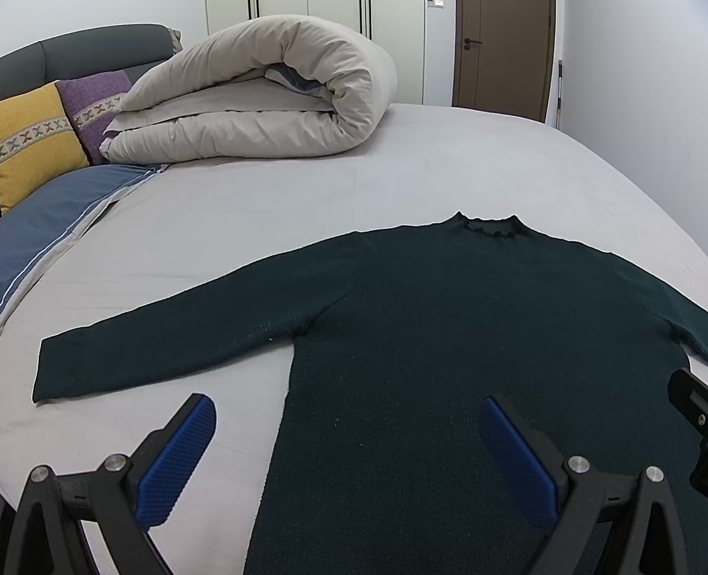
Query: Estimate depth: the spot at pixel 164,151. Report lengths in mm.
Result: 733 mm, roughly.
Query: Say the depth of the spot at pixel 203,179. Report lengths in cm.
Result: 66.5 cm.
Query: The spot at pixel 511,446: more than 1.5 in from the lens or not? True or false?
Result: True
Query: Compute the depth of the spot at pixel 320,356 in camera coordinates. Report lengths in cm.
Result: Close to 27.9 cm.
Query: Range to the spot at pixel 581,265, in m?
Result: Roughly 0.379 m.
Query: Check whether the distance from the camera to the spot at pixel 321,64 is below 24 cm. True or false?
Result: False
